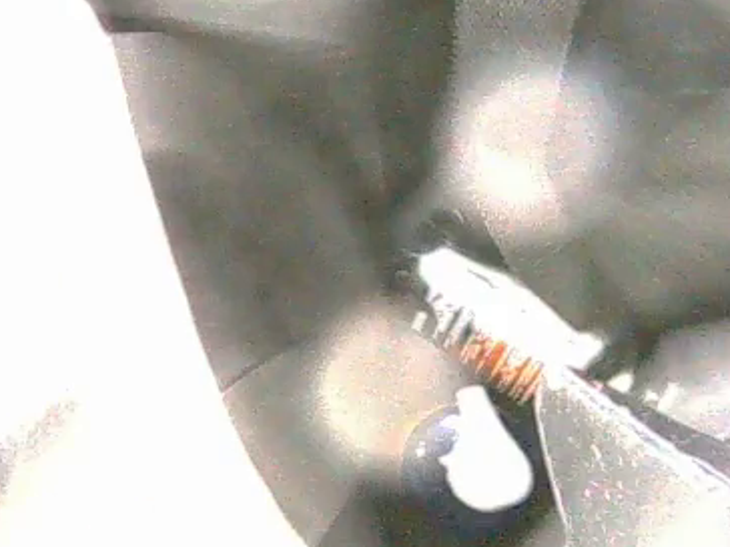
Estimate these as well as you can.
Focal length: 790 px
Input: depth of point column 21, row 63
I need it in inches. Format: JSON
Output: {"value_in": 21.6}
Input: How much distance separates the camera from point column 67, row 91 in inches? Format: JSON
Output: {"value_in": 21.5}
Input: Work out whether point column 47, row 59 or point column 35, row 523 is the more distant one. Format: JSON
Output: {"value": "point column 47, row 59"}
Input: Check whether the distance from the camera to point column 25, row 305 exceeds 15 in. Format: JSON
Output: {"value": true}
